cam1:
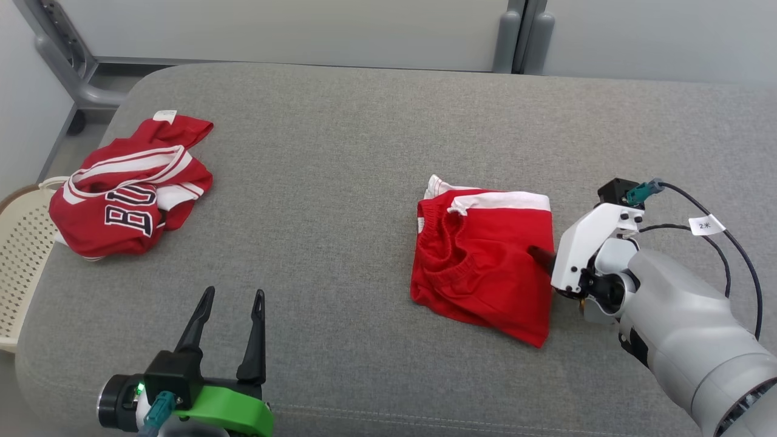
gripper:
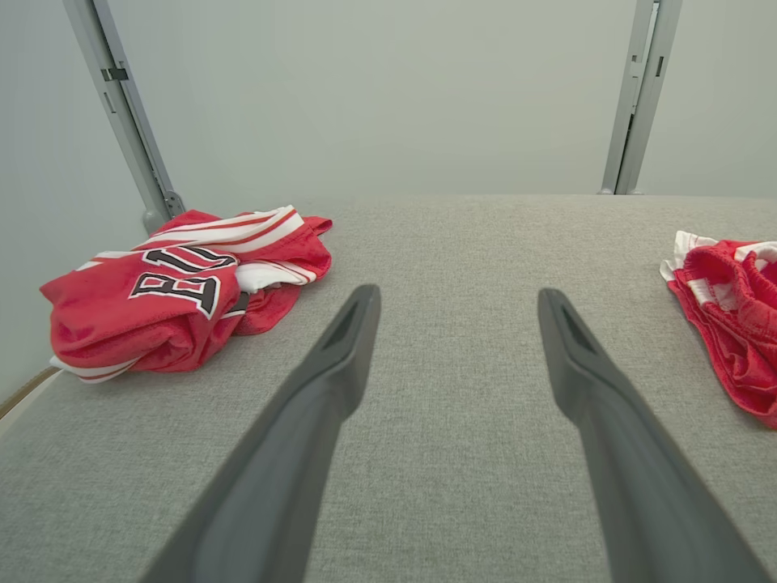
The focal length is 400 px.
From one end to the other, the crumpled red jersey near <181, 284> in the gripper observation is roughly 24.9 cm.
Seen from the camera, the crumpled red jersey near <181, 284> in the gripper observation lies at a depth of 23.8 cm.
